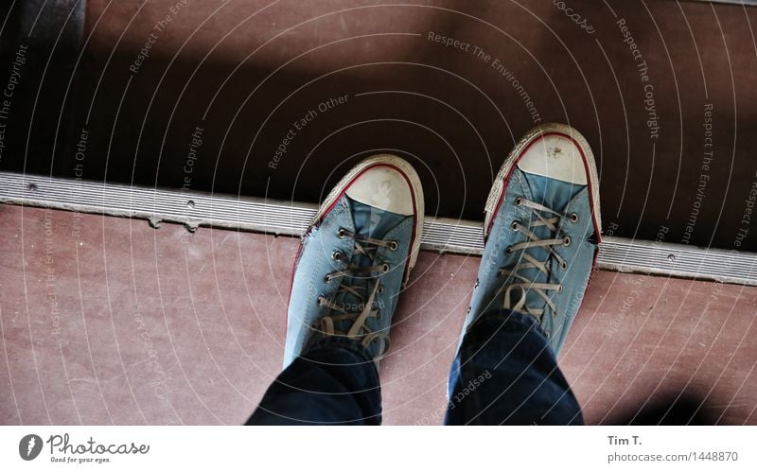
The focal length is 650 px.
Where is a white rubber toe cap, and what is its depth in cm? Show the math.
Position in the image: (554, 159)
Opposite edges: (526, 150), (585, 168)
Size in the image = √((585 − 526)² + (168 − 150)²) = 62 px
Physical size ≈ 6.0 cm
Distance = focal length × physical size ÷ size in the image = 650 × 6.0 ÷ 62 = 62.9 cm
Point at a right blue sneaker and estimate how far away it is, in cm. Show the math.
Position in the image: (540, 231)
Opposite edges: (550, 346), (559, 125)
Size in the image = √((559 − 550)² + (346 − 125)²) = 221 px
Physical size ≈ 22.0 cm
Distance = focal length × physical size ÷ size in the image = 650 × 22.0 ÷ 221 = 64.7 cm
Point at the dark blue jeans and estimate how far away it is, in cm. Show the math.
Position in the image: (474, 390)
Opposite edges: (264, 395), (562, 375)
Size in the image = √((562 − 264)² + (395 − 375)²) = 299 px
Physical size ≈ 28.2 cm
Distance = focal length × physical size ÷ size in the image = 650 × 28.2 ÷ 299 = 61.3 cm
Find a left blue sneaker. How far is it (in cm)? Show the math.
Position in the image: (356, 258)
Opposite edges: (286, 366), (399, 158)
Size in the image = √((399 − 286)² + (366 − 158)²) = 237 px
Physical size ≈ 23.6 cm
Distance = focal length × physical size ÷ size in the image = 650 × 23.6 ÷ 237 = 64.7 cm
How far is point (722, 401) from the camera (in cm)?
66.0
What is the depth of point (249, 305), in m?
0.652
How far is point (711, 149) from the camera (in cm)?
65.0
